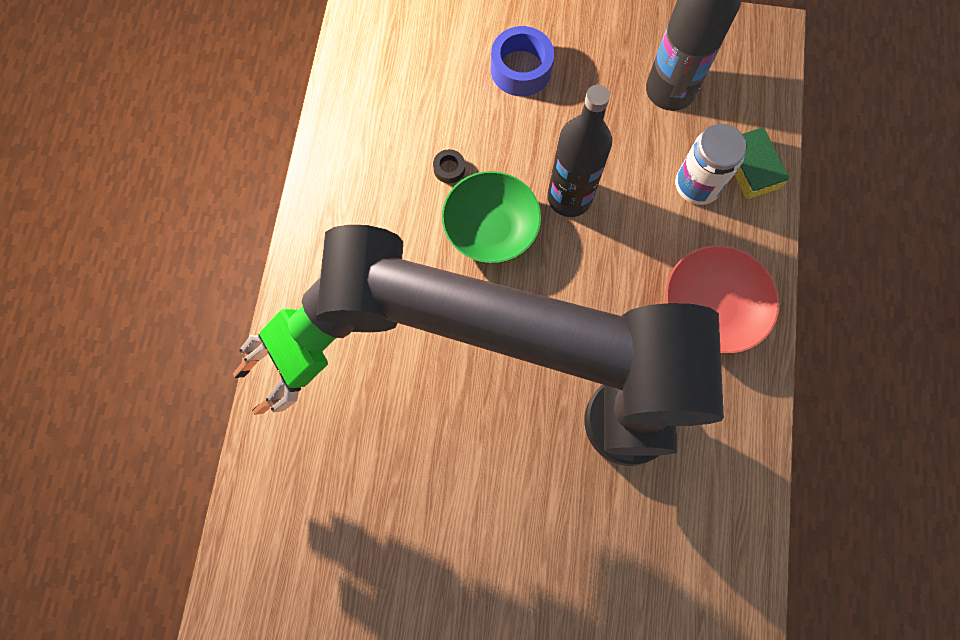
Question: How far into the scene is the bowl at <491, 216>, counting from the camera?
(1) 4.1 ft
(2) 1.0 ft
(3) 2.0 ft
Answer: (1) 4.1 ft

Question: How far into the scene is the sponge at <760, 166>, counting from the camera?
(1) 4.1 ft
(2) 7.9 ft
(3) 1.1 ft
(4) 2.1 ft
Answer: (1) 4.1 ft

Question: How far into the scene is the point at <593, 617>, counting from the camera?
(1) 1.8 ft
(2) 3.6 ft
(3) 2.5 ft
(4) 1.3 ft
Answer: (2) 3.6 ft

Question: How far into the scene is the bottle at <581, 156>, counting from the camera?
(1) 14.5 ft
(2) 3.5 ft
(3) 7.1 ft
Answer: (2) 3.5 ft

